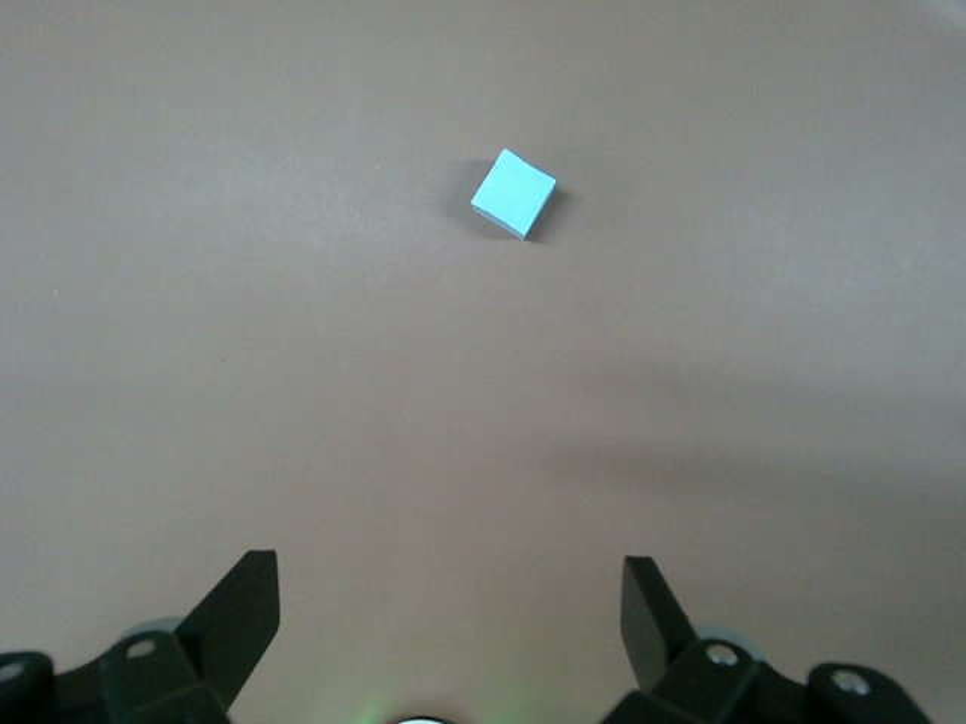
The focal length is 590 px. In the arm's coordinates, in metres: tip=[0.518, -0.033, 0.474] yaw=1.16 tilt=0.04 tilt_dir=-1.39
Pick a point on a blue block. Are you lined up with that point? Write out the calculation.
Blue block: at (513, 193)
Spot straight below the gripper: (494, 376)
Gap right in the image ≈ 0.024 m
Gap up in the image ≈ 0.182 m
Image right, in the arm's axes = (cos(yaw), sin(yaw)) = (cos(1.16), sin(1.16)) = (0.399, 0.917)
Image up, in the arm's axes = (-sin(yaw), cos(yaw)) = (-0.917, 0.399)
Move = gap right × image right + gap up × image up = 0.024 × (0.399, 0.917) + 0.182 × (-0.917, 0.399) = (-0.157, 0.095) m
Target = tip + move = (0.518, -0.033) + (-0.157, 0.095) = (0.361, 0.062) m
Distance to move = √((-0.157)² + 0.095²) = 0.184 m
Lined up (within 0.02 m)? 0.184 ≥ 0.02, so no
